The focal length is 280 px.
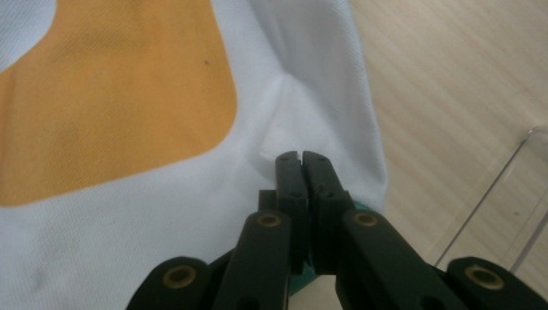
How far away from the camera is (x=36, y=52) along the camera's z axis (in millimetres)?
125

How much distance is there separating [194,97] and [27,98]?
0.061 metres

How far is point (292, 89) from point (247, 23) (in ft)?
0.127

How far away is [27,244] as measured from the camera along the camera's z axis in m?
0.094

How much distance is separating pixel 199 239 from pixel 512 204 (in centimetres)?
14.9

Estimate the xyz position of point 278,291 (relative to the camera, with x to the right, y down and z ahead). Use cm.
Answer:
(0.1, 2.4, 5.0)

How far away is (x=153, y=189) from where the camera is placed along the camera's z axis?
108 millimetres

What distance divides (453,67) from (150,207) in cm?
16.4

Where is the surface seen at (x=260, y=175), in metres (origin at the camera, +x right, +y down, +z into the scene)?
(-0.005, 0.008, 0.117)

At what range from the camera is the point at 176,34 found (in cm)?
12.7

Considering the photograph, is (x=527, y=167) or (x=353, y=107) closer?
(x=353, y=107)

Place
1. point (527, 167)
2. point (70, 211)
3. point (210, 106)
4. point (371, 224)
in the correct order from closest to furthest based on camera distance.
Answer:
1. point (371, 224)
2. point (70, 211)
3. point (210, 106)
4. point (527, 167)

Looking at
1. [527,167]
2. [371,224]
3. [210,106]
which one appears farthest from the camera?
[527,167]

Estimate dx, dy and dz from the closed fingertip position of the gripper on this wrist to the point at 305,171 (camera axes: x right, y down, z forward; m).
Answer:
(0.002, -0.001, -0.018)

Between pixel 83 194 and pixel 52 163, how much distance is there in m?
0.016

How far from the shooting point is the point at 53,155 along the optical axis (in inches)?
4.02

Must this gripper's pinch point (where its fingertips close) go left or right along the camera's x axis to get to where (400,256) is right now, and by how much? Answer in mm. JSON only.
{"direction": "right", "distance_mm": 17}

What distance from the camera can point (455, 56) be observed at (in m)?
0.151

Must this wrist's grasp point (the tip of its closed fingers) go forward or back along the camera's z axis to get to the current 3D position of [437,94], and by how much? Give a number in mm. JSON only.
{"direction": "forward", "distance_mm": 33}

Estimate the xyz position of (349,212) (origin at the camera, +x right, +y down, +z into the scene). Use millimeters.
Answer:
(20, 15, 74)

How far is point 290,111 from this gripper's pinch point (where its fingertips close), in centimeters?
2.9

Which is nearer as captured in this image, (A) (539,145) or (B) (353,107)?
(B) (353,107)

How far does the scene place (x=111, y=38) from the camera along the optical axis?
0.134 meters

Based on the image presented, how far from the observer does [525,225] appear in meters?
0.136

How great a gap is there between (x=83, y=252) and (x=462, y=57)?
0.198 m

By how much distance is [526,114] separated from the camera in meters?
0.149

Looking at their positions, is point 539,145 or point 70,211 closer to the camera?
point 70,211
